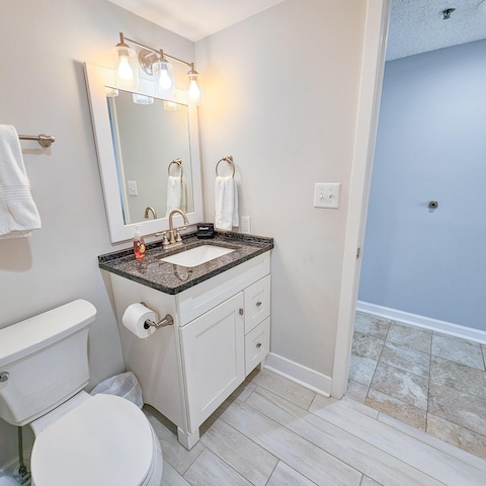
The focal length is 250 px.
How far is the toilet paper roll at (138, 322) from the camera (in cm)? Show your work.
Edges: (125, 310), (155, 330)
Real size ≈ 15.8 cm
Size in the image = sqrt((155 - 125)^2 + (330 - 310)^2) = 36 px
Distance = focal length * real size / size in the image = 250 * 15.8 / 36 = 109.7 cm
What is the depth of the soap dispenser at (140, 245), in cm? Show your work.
Edges: (138, 226), (139, 259)
Real size ≈ 18.5 cm
Size in the image = sqrt((139 - 138)^2 + (259 - 226)^2) = 33 px
Distance = focal length * real size / size in the image = 250 * 18.5 / 33 = 140.2 cm
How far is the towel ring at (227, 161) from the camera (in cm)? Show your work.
Edges: (232, 155), (232, 176)
Real size ≈ 13.7 cm
Size in the image = 176 - 155 = 21 px
Distance = focal length * real size / size in the image = 250 * 13.7 / 21 = 163.1 cm
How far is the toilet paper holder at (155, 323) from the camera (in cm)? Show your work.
Edges: (143, 323), (173, 323)
Real size ≈ 13.3 cm
Size in the image = 173 - 143 = 30 px
Distance = focal length * real size / size in the image = 250 * 13.3 / 30 = 110.8 cm
